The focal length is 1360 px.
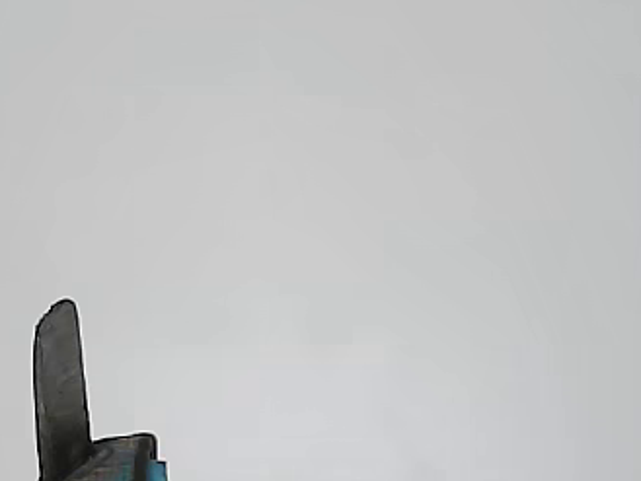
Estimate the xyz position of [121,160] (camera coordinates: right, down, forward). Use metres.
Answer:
(-0.047, -0.019, 0.316)

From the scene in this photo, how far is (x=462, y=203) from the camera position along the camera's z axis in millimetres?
311

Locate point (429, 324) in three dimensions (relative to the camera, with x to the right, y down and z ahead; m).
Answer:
(0.024, 0.019, 0.299)

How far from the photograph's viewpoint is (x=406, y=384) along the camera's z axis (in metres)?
0.293

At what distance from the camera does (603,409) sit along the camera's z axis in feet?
0.952

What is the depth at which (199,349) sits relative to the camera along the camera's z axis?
11.69 inches

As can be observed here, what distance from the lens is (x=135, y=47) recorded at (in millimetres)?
329

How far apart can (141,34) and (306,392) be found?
0.101m

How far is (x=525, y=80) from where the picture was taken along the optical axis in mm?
324

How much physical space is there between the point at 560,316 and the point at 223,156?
0.087 m

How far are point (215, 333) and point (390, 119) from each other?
67 millimetres

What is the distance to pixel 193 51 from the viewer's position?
328mm

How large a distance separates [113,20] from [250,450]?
11.6 cm

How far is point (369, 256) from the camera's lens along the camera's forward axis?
0.306m

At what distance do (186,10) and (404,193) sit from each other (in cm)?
7.4

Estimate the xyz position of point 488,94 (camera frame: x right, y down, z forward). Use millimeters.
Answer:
(41, -35, 323)

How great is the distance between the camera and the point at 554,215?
0.310 meters
